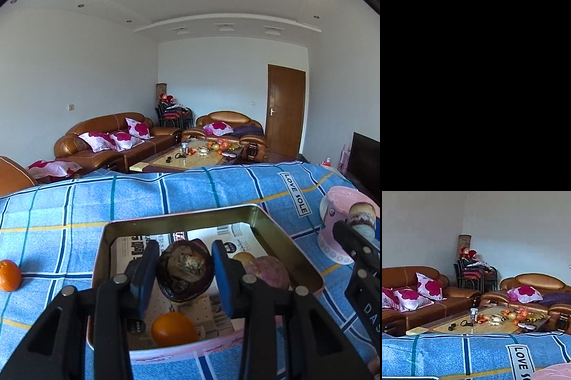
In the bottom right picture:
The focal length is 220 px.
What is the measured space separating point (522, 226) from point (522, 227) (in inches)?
0.57

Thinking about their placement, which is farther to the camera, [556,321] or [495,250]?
[495,250]

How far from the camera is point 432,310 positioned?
247.9 centimetres

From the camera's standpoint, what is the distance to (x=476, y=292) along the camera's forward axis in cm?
354.0

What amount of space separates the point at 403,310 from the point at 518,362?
2.174 metres

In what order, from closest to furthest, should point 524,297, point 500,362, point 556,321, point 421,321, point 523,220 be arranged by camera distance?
point 500,362
point 421,321
point 556,321
point 524,297
point 523,220

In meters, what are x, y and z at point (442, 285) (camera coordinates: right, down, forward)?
(-0.541, -0.018, 3.489)

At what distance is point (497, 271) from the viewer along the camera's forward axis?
4313 millimetres

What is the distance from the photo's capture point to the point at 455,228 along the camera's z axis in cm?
437.1

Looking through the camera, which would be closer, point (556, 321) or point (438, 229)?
point (556, 321)

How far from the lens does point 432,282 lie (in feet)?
10.300

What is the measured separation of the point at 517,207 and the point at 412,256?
225.7 cm

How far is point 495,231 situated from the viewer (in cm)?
435.1

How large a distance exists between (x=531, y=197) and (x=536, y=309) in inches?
97.42

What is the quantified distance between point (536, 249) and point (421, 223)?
7.023ft

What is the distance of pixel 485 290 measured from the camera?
393.0cm

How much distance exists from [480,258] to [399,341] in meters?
4.204

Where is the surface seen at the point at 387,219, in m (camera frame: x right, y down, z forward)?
(-1.278, -1.040, 2.886)

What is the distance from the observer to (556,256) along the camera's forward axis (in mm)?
3881

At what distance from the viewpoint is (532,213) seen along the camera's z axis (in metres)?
4.054

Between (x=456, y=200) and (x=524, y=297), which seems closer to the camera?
(x=524, y=297)

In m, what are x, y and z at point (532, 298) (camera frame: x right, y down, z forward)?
(0.834, 0.180, 3.204)

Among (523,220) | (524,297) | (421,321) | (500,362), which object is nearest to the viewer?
(500,362)
